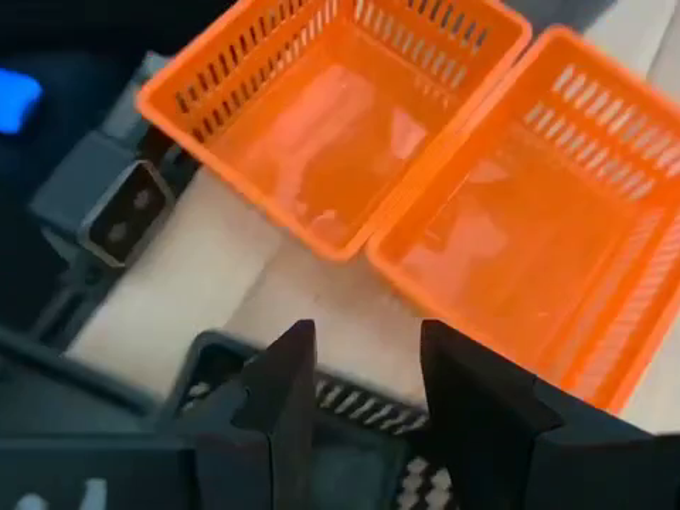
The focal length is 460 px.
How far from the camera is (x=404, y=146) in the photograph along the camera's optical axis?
0.847 feet

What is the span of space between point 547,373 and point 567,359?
0.012 m

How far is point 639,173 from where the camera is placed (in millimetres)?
242

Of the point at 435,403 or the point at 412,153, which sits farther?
the point at 412,153

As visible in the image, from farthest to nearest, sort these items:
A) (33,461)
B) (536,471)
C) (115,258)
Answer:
(115,258), (536,471), (33,461)

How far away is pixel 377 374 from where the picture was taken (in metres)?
0.226

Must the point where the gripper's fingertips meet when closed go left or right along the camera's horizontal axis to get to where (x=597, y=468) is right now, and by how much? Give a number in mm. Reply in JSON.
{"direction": "right", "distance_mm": 19}

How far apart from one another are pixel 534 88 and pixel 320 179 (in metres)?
0.121

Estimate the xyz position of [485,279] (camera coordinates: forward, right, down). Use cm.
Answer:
(24.4, 7.6, 1.3)

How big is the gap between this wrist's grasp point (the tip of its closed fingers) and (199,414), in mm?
55

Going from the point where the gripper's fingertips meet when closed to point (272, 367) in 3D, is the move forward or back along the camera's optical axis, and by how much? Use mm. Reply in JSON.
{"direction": "back", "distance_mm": 31}

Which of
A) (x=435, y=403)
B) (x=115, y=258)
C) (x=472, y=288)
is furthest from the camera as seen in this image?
(x=472, y=288)

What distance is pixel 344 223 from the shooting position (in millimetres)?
243

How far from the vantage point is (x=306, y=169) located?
249 millimetres

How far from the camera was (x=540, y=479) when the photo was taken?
60mm

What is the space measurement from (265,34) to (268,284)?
0.124 m

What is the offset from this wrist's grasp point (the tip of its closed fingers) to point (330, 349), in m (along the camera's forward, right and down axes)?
(0.118, -0.013, 0.027)

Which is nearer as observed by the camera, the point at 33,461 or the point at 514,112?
the point at 33,461

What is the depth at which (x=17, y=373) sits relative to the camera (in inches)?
8.07

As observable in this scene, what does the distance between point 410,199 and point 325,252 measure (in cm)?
4.2

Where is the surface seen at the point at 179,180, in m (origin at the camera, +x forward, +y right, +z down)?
(0.232, -0.082, -0.038)

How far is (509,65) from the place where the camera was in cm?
21.1

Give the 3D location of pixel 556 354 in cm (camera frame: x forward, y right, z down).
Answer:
(23.6, 11.1, 5.1)

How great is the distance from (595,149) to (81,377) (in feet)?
0.891

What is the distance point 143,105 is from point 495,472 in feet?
0.583

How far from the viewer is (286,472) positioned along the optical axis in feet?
0.225

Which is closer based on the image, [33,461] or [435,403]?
[33,461]
